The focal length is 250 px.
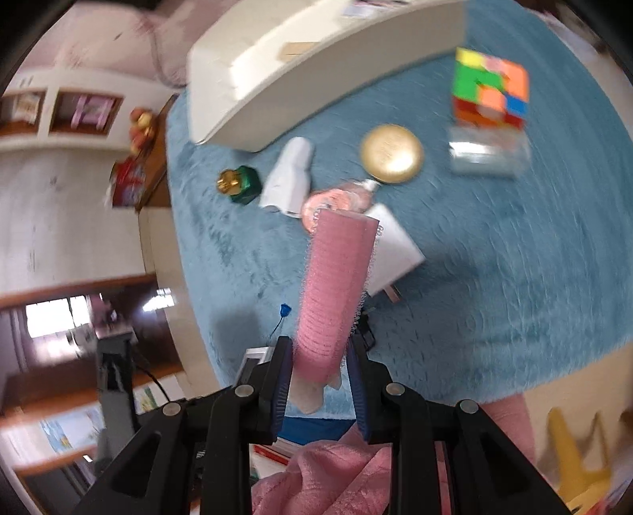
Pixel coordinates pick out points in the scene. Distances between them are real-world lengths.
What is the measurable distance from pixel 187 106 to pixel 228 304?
1.303 ft

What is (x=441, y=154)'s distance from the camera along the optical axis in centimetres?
17.4

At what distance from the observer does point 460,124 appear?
0.159m

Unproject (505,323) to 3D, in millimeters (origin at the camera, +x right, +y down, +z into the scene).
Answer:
(153, 49, 150)

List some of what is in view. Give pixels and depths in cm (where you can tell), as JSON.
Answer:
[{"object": "long white tray", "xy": [316, 69], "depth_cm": 15.9}, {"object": "pink hair roller", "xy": [336, 285], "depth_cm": 9.4}, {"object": "gold cap", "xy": [227, 182], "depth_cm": 24.7}, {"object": "clear plastic box", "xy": [490, 155]}]

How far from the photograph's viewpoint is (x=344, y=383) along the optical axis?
0.228 meters

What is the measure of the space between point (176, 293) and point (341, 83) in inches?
73.07

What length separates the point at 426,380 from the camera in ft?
0.606

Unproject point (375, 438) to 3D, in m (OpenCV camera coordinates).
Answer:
(0.018, 0.055, 0.059)

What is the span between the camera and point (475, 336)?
164mm

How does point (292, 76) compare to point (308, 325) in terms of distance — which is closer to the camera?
point (308, 325)

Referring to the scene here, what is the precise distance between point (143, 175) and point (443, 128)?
1.189 m

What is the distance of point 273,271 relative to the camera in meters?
0.267

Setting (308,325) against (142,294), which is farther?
(142,294)

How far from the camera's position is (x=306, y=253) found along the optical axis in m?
0.244

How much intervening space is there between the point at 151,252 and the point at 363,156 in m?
2.265

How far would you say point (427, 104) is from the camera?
0.174 m

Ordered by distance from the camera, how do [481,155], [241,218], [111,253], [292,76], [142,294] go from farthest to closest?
[142,294]
[111,253]
[241,218]
[292,76]
[481,155]
